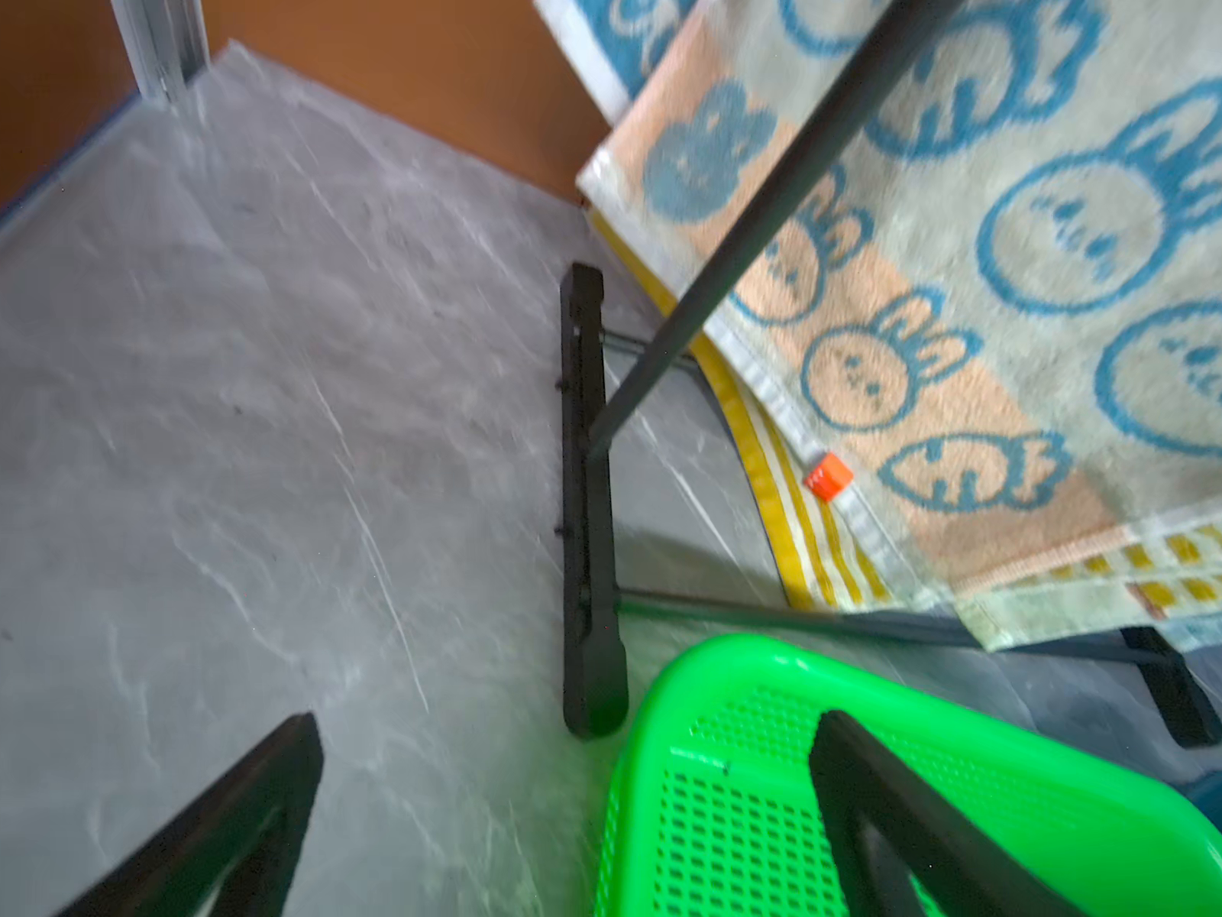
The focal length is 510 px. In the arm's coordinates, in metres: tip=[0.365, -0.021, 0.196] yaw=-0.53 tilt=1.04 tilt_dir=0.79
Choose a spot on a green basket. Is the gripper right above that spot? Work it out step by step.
Green basket: at (712, 835)
Where the gripper would land: (424, 755)
Gap right in the picture ~ 0.147 m
Gap up in the picture ~ -0.034 m
Picture right, in the arm's axes = (cos(yaw), sin(yaw)) = (cos(-0.53), sin(-0.53)) = (0.863, -0.506)
Picture up, in the arm's axes = (-sin(yaw), cos(yaw)) = (0.506, 0.863)
Move = gap right * picture right + gap up * picture up = 0.147 * (0.863, -0.506) + (-0.034) * (0.506, 0.863) = (0.110, -0.104) m
Goal = tip + move = (0.365, -0.021) + (0.110, -0.104) = (0.475, -0.125) m
Distance to move = sqrt(0.110**2 + (-0.104)**2) = 0.151 m
Lined up (within 0.02 m)? 0.151 >= 0.02, so no
